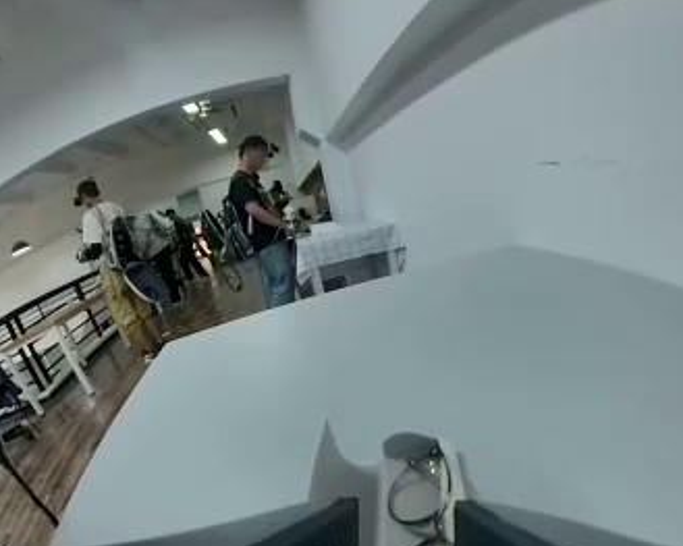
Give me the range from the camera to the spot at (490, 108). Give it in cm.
Estimated at 85.0 centimetres.
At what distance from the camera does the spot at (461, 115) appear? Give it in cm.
The depth is 100.2 centimetres.
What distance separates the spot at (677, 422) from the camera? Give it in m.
It's roughly 0.157 metres from the lens.
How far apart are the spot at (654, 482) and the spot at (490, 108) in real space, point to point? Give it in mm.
It comes to 997 millimetres.
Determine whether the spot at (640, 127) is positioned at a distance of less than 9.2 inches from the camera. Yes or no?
No.
